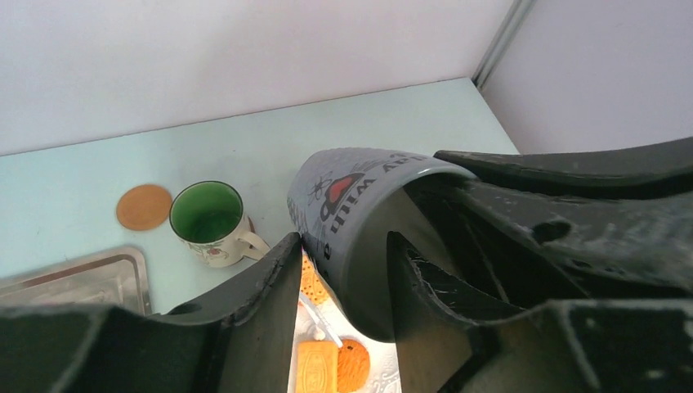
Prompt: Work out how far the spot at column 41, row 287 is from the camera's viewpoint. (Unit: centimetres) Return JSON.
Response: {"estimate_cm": 54.0}

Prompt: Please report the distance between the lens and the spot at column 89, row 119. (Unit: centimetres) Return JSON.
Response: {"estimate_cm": 63.7}

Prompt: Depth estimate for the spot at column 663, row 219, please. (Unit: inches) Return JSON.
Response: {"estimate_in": 2.5}

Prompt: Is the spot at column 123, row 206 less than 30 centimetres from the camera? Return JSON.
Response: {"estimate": false}

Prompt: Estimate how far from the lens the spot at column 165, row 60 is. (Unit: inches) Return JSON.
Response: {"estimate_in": 23.1}

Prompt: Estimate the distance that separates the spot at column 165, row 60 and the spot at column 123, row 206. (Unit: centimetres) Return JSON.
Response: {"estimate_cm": 26.4}

